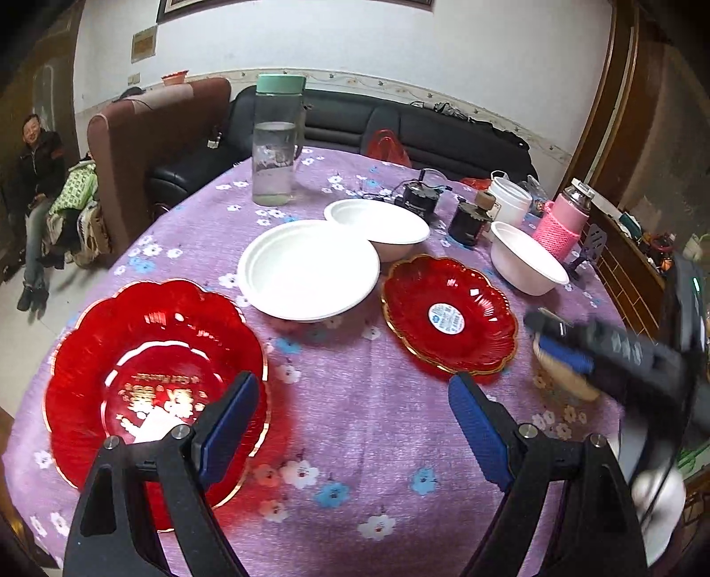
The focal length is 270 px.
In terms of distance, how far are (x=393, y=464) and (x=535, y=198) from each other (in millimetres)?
1311

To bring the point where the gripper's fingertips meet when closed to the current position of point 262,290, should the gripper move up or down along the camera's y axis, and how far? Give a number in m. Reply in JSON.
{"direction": "up", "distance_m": 0.043}

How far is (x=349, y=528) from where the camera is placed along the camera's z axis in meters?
0.140

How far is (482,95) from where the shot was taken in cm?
116.6

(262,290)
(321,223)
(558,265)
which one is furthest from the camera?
(558,265)

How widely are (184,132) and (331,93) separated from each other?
0.838m

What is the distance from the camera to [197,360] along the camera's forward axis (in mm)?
204

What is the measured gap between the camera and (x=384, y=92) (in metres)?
1.266

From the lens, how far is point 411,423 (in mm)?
208

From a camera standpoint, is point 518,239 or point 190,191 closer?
point 518,239

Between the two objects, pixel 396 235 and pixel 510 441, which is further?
pixel 396 235

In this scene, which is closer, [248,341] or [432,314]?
[248,341]

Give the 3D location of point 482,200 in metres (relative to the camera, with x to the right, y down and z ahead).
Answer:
(0.202, -0.156, 0.378)

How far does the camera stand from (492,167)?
1.258 m

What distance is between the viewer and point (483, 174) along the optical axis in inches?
50.42

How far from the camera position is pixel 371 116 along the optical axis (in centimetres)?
120.2

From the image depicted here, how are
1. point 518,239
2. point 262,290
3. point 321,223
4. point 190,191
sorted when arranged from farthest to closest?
point 190,191 > point 518,239 > point 321,223 > point 262,290

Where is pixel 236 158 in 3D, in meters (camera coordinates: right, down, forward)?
(-0.656, -0.781, 1.268)

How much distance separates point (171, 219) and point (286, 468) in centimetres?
35.9

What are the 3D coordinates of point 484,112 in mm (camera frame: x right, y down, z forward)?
(794, -1140, 1236)

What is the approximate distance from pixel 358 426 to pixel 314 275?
15.7cm

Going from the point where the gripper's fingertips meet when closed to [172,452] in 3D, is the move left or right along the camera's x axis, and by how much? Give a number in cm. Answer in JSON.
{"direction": "left", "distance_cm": 5.4}

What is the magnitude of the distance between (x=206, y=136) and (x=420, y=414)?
1748 millimetres

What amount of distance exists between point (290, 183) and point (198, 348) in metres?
0.297

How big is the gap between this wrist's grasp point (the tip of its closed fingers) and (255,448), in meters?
0.082

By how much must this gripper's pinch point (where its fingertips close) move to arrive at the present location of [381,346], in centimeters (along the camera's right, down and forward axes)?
(2.6, 1.1, 12.7)

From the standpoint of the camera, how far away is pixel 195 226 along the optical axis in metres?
0.324
